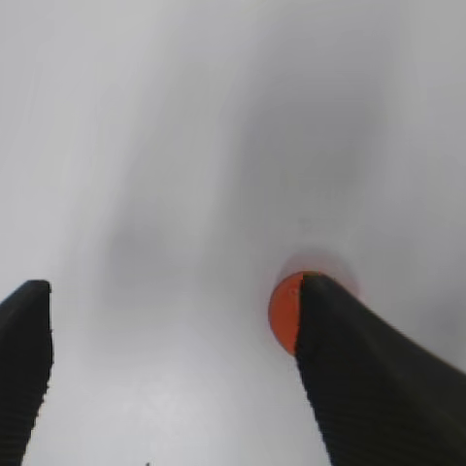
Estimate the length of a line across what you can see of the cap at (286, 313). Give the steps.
Physical span ≈ 2.5 cm
Edge pixels: (278, 340), (300, 272)
Span in the image = √((300 - 278)² + (340 - 272)²) = 71 px
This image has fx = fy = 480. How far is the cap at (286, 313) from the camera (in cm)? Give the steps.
Distance from the camera = focal length × physical span / span in the image = 480 × 2.5 / 71 = 16.9 cm
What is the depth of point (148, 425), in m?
0.175
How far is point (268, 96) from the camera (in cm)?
17.2
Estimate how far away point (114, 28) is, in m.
0.178
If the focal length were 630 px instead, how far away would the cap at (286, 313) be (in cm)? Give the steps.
Distance from the camera = focal length × physical span / span in the image = 630 × 2.5 / 71 = 22.2 cm
